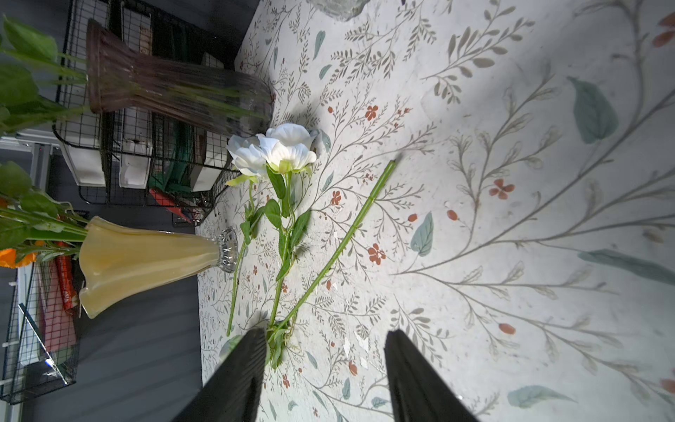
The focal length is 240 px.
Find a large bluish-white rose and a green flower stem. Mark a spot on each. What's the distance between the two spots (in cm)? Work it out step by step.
Large bluish-white rose: pixel (287, 141), depth ≈ 26.8 cm
Green flower stem: pixel (392, 163), depth ≈ 20.4 cm
Offset in the image plane ≈ 10.7 cm
Depth offset = 26.8 - 20.4 = 6.4 cm
Straight-line distance = √(offset in the image plane² + depth offset²) = √(10.7² + 6.4²) = 12.5 cm
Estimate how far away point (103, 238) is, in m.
0.359
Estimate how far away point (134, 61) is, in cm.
28.2
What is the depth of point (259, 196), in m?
0.419
